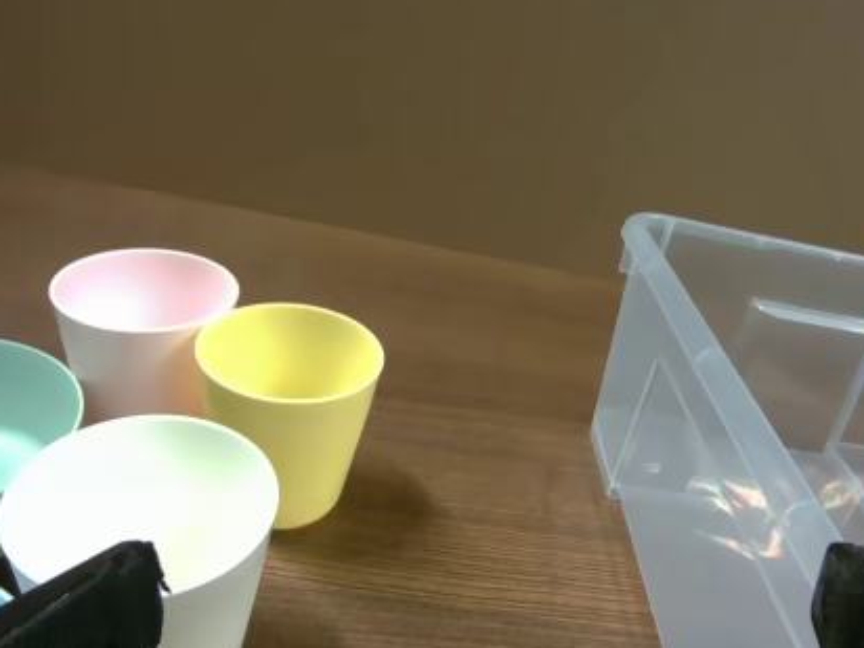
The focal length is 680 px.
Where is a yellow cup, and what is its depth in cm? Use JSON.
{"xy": [288, 355], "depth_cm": 32.4}
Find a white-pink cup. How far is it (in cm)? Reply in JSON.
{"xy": [139, 298], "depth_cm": 31.9}
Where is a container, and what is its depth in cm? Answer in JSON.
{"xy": [860, 399], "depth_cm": 46.0}
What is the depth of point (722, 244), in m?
0.42
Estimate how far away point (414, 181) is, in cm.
58.9
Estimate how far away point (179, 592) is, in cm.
17.9
